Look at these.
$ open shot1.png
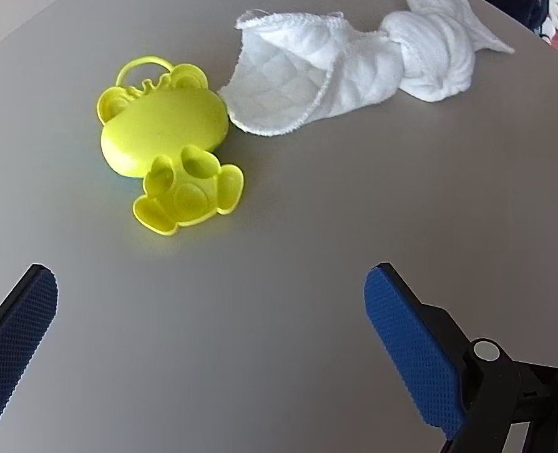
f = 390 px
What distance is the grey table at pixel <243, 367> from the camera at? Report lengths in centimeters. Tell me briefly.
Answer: Roughly 14.1 centimeters.
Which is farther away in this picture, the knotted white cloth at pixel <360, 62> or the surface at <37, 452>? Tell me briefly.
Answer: The knotted white cloth at pixel <360, 62> is the farther one.
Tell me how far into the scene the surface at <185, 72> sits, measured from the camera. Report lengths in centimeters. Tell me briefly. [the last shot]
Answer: Approximately 15.9 centimeters.
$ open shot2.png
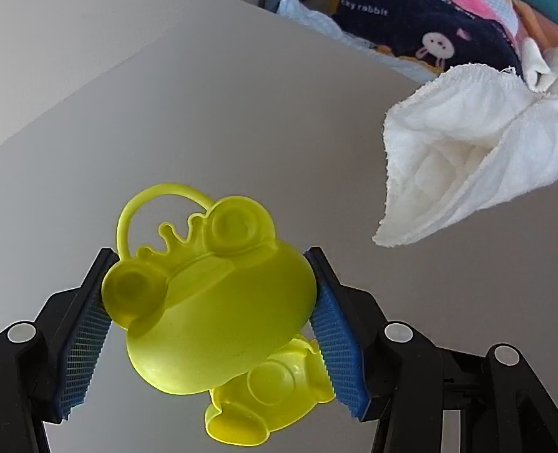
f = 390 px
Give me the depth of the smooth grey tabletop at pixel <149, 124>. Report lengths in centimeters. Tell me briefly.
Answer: Maybe 25.8 centimeters.
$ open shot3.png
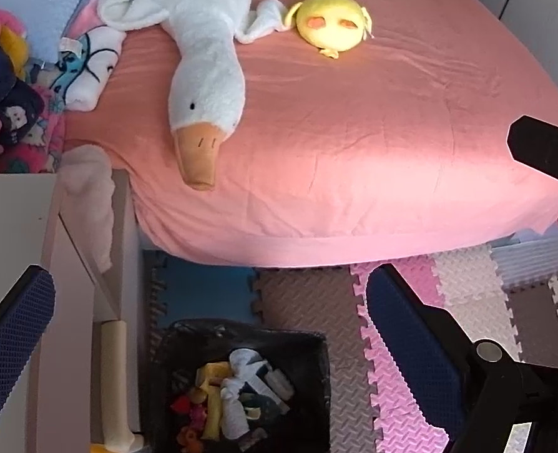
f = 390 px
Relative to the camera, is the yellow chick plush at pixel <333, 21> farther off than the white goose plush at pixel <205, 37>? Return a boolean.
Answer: True
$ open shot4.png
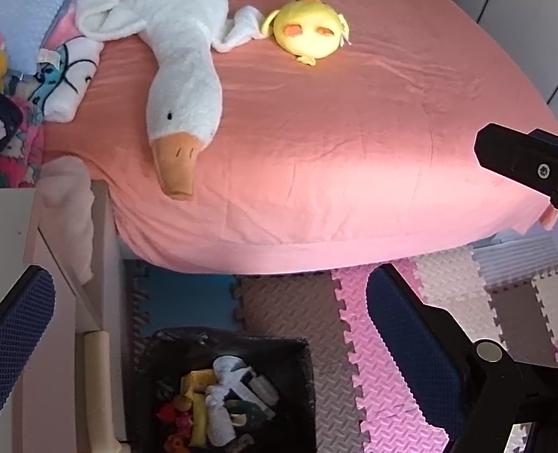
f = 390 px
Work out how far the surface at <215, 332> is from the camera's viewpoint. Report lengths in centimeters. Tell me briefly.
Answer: It's 74.7 centimeters away.
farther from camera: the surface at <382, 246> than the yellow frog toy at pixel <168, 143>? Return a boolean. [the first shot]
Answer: True
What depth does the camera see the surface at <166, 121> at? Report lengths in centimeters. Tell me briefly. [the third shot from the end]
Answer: Depth: 26.2 centimeters.
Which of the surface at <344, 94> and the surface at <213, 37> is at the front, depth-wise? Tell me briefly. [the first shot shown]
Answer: The surface at <344, 94> is closer to the camera.
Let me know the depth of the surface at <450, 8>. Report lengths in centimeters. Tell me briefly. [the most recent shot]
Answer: The camera is 140.3 centimeters from the surface at <450, 8>.
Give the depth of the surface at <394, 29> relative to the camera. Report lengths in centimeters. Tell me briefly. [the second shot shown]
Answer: The depth is 45.7 centimeters.
